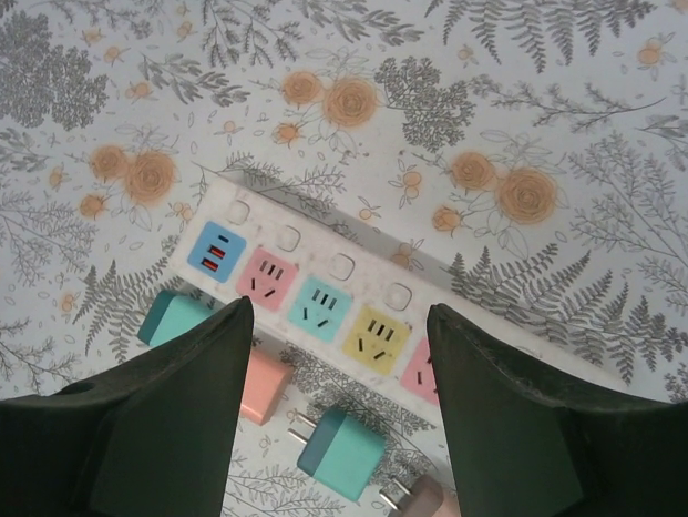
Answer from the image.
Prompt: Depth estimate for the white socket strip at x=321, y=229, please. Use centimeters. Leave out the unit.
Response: 29.4

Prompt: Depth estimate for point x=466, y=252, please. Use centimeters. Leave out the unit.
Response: 30.5

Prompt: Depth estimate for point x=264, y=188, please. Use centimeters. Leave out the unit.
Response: 33.7

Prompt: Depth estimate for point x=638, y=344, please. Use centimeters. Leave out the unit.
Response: 28.0

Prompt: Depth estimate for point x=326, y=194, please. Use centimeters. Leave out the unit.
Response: 32.8

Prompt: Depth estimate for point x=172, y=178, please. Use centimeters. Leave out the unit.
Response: 35.2

